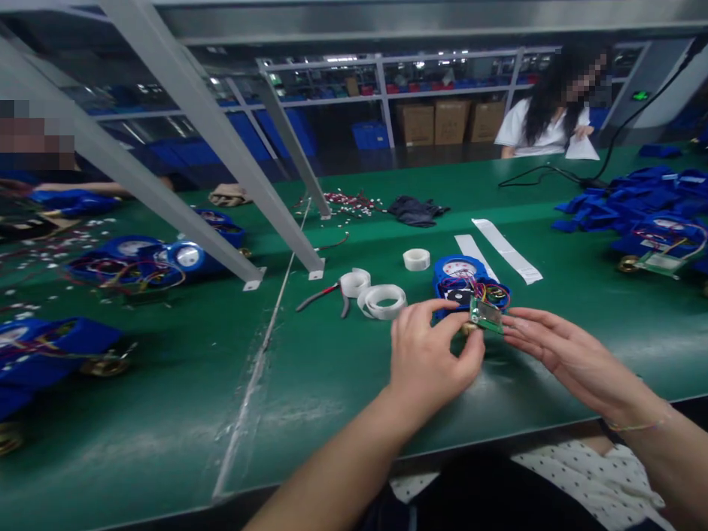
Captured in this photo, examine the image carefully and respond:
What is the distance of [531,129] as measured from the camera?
3.323 ft

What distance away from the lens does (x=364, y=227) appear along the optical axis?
712 mm

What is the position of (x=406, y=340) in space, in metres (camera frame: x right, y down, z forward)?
(0.056, 0.106, 0.241)

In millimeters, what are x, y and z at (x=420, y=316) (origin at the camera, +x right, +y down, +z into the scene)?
(74, 75, 246)

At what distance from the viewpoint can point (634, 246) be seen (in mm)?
340

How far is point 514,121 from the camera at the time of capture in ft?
3.415

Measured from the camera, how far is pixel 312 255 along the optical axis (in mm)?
560

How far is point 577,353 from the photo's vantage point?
0.573 ft

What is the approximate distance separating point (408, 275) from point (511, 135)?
129.3 centimetres

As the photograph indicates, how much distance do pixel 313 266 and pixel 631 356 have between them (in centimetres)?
61.9

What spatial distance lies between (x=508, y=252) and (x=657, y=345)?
0.331 m

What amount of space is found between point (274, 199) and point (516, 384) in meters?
0.530

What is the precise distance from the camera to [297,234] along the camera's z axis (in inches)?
19.54

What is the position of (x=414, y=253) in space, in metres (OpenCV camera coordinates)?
(0.135, -0.034, 0.501)

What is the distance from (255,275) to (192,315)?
15.1cm

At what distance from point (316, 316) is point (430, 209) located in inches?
19.14

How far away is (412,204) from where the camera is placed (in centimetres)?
67.3

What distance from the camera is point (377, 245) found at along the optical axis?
0.628 meters
